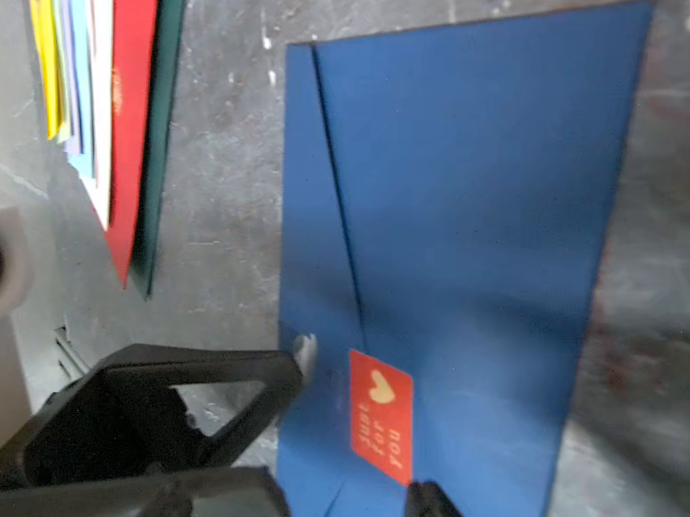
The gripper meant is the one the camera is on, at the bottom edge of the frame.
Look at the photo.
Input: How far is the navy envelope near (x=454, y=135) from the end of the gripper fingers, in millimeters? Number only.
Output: 88
